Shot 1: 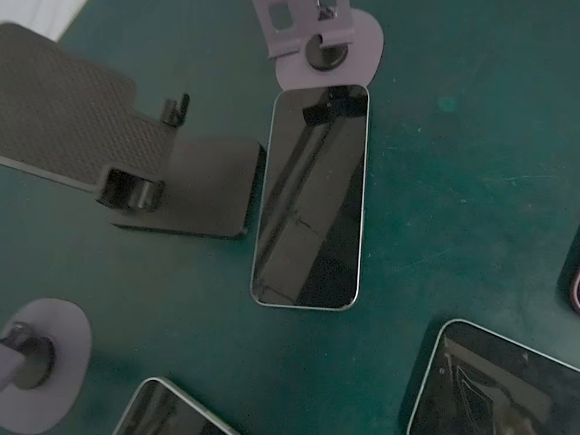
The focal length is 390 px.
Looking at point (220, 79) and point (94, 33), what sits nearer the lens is point (220, 79).
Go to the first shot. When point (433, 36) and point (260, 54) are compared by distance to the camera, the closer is point (433, 36).
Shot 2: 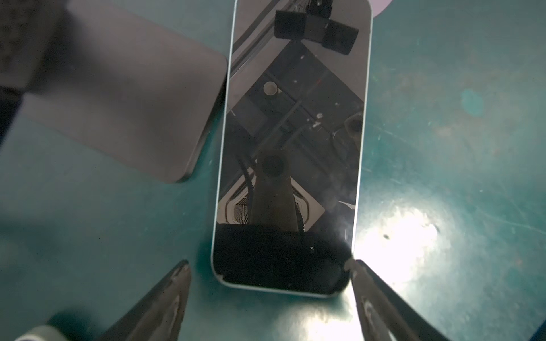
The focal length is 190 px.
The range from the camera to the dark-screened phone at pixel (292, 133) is 100mm.
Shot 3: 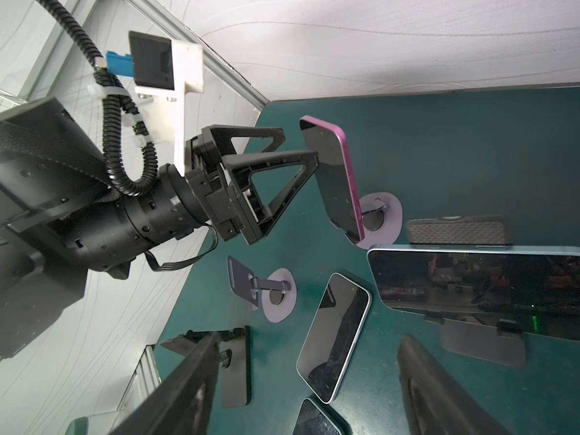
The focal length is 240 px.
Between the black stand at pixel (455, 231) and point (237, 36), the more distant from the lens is point (237, 36).
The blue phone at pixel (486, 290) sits 174mm from the camera.
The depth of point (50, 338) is 599mm.
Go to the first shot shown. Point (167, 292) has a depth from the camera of 287mm.
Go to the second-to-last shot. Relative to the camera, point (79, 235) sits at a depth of 107mm.
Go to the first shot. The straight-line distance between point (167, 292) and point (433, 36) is 255mm.
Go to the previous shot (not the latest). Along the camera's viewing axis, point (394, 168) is 104mm out.
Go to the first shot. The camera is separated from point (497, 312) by 208mm.
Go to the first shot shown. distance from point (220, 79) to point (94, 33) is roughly 162mm
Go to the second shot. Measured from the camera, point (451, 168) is 104mm away.
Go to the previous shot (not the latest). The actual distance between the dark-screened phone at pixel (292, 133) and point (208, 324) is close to 106mm.
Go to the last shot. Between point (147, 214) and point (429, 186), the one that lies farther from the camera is point (429, 186).
